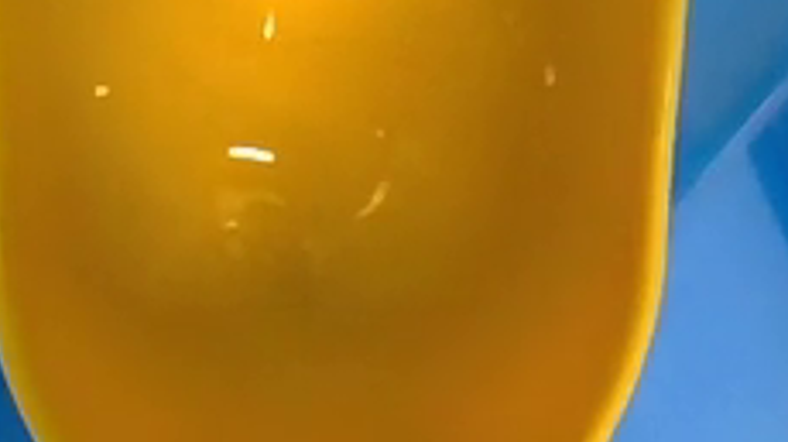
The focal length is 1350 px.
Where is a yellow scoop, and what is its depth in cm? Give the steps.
Pixel: (330, 53)
Opposite edges: (1, 359), (642, 359)
Size in the image = 642 - 1 = 641 px
Real size ≈ 5.8 cm
Distance from the camera = focal length × real size / size in the image = 1350 × 5.8 / 641 = 12.2 cm
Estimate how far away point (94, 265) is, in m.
0.119
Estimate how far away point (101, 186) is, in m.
0.118
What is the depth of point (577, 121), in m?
0.119
